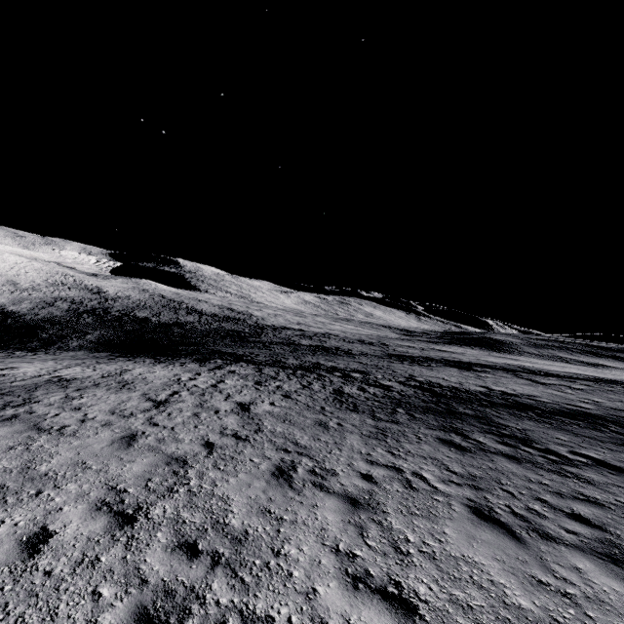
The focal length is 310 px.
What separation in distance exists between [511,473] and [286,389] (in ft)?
35.7

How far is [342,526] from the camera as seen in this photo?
527cm

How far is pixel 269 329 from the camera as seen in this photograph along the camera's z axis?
70250mm

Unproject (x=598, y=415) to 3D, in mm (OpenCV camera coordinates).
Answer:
(12841, 4659, 14000)

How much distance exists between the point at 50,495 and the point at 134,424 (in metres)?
4.08

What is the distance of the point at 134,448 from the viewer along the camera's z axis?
7543mm

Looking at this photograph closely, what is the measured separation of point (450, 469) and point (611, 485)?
380 cm

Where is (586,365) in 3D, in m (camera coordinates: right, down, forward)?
(50.33, 9.75, 57.22)

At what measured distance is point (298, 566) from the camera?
4238mm

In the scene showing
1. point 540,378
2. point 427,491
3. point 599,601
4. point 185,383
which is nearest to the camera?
point 599,601

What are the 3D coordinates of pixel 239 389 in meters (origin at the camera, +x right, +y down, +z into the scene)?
(-3.68, 3.93, 15.82)

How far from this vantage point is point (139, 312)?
253 ft

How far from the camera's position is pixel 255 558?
4316 millimetres

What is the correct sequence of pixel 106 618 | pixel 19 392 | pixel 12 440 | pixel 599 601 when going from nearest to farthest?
pixel 106 618 < pixel 599 601 < pixel 12 440 < pixel 19 392

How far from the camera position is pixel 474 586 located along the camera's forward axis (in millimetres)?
4227

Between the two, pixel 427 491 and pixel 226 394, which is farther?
pixel 226 394

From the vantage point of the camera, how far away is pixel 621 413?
14.6 metres

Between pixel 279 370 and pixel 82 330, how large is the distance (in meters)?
49.3

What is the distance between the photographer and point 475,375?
944 inches

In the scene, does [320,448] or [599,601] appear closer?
[599,601]

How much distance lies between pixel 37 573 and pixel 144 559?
1135mm

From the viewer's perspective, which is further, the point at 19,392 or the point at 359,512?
the point at 19,392

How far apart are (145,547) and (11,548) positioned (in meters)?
1.62
